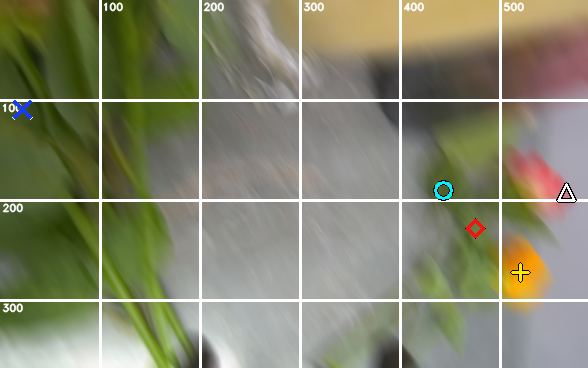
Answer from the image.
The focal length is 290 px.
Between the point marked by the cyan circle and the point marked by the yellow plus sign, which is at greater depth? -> The point marked by the yellow plus sign
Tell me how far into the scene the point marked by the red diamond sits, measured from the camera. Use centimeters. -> 36.2 cm
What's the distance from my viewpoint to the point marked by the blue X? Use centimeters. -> 10.9 cm
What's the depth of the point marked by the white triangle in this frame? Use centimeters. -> 38.4 cm
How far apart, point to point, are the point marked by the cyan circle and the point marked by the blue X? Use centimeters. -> 33.8 cm
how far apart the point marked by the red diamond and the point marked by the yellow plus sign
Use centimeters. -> 8.5 cm
